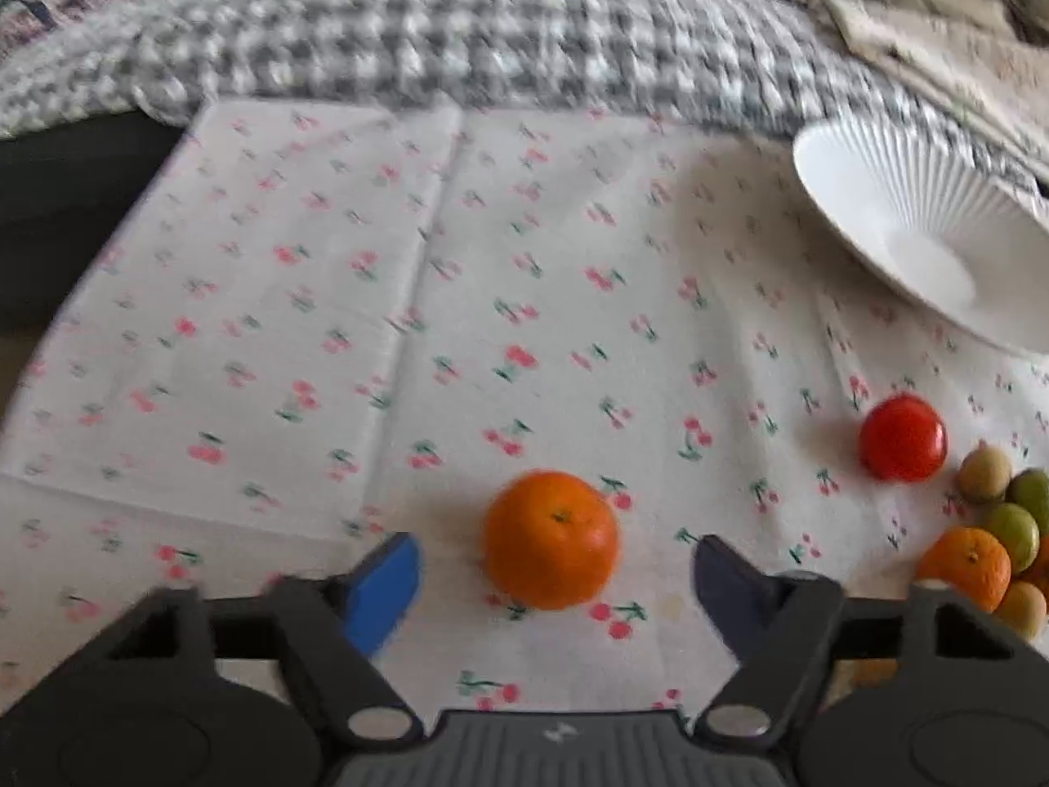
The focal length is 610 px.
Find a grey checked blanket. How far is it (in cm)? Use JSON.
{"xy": [468, 8], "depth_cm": 35.8}
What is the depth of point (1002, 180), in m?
0.38
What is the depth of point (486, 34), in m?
0.36
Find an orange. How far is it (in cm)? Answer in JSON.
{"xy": [550, 529], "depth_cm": 17.1}
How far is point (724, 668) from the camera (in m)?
0.18
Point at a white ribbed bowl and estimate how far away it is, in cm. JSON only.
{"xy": [917, 215], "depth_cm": 34.5}
